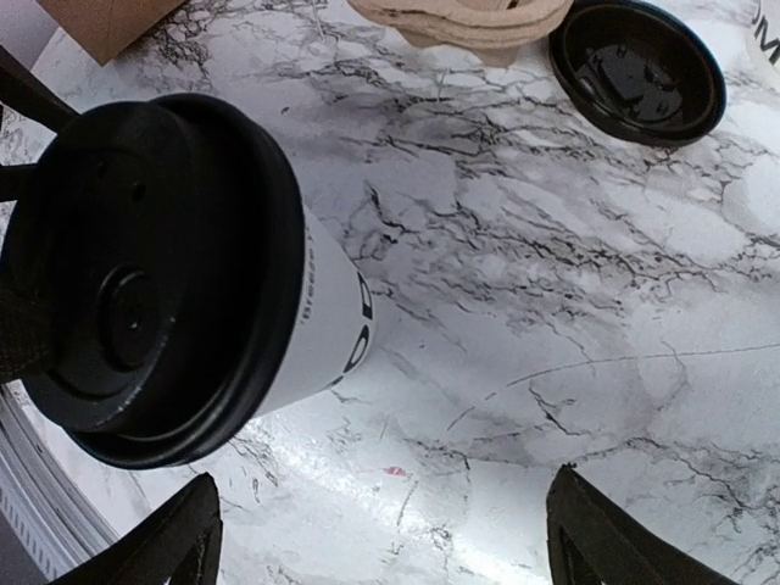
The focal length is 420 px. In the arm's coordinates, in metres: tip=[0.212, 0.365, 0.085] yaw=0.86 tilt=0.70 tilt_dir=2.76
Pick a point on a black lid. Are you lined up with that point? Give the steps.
Black lid: pixel (155, 230)
Going straight down, the gripper lands at: (430, 449)
Offset right in the image ≈ -0.027 m
Offset up in the image ≈ 0.056 m
Image right, in the arm's axes = (cos(yaw), sin(yaw)) = (cos(0.86), sin(0.86)) = (0.652, 0.758)
Image up, in the arm's axes = (-sin(yaw), cos(yaw)) = (-0.758, 0.652)
Move = offset right × image right + offset up × image up = -0.027 × (0.652, 0.758) + 0.056 × (-0.758, 0.652) = (-0.060, 0.016) m
Goal = tip + move = (0.212, 0.365) + (-0.060, 0.016) = (0.152, 0.381) m
Distance to move = √((-0.060)² + 0.016²) = 0.062 m
Lined up (within 0.02 m)? 0.062 ≥ 0.02, so no
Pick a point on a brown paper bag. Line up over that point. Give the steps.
Brown paper bag: pixel (104, 24)
Going straight down, the gripper lands at: (430, 449)
Offset right in the image ≈ -0.226 m
Offset up in the image ≈ 0.283 m
Image right, in the arm's axes = (cos(yaw), sin(yaw)) = (cos(0.86), sin(0.86)) = (0.652, 0.758)
Image up, in the arm's axes = (-sin(yaw), cos(yaw)) = (-0.758, 0.652)
Move = offset right × image right + offset up × image up = -0.226 × (0.652, 0.758) + 0.283 × (-0.758, 0.652) = (-0.362, 0.013) m
Goal = tip + move = (0.212, 0.365) + (-0.362, 0.013) = (-0.150, 0.378) m
Distance to move = √((-0.362)² + 0.013²) = 0.362 m
Lined up before moving (within 0.02 m)? 0.362 ≥ 0.02, so no
